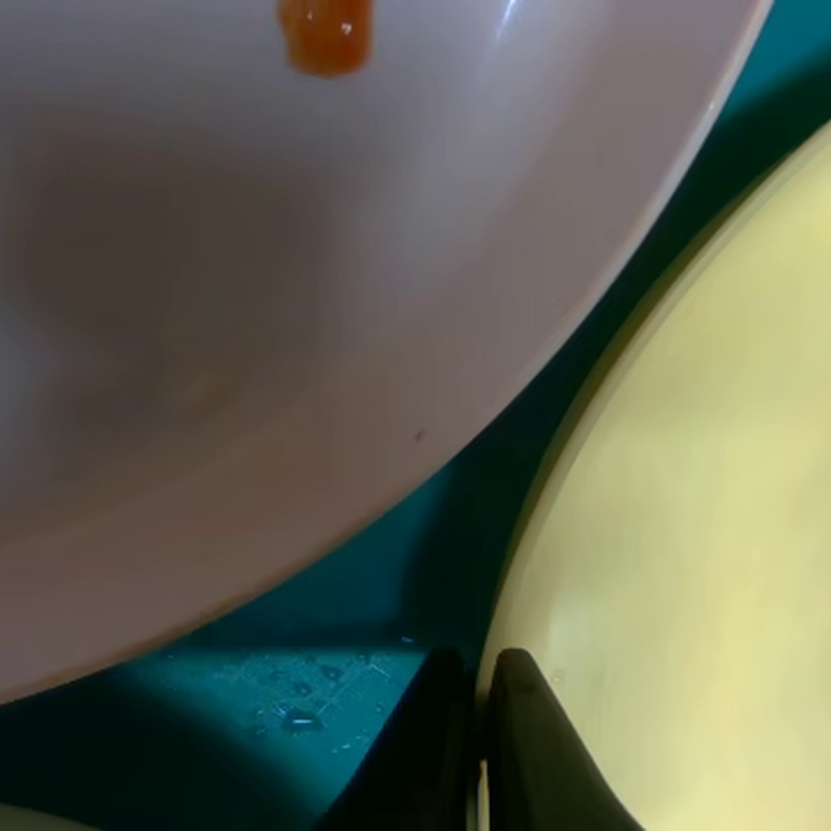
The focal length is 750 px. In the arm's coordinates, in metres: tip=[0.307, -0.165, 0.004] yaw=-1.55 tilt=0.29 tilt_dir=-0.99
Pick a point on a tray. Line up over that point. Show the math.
Tray: at (268, 691)
Spot straight below the gripper: (455, 640)
Offset right in the picture ≈ -0.026 m
Offset up in the picture ≈ -0.004 m
Picture right, in the arm's axes = (cos(yaw), sin(yaw)) = (cos(-1.55), sin(-1.55)) = (0.021, -1.000)
Picture up, in the arm's axes = (-sin(yaw), cos(yaw)) = (1.000, 0.021)
Move = offset right · picture right + offset up · picture up = -0.026 · (0.021, -1.000) + (-0.004) · (1.000, 0.021) = (-0.005, 0.026) m
Goal = tip + move = (0.307, -0.165) + (-0.005, 0.026) = (0.302, -0.139) m
Length of the move = √((-0.005)² + 0.026²) = 0.026 m
Lined up already (within 0.02 m)? 0.026 ≥ 0.02, so no
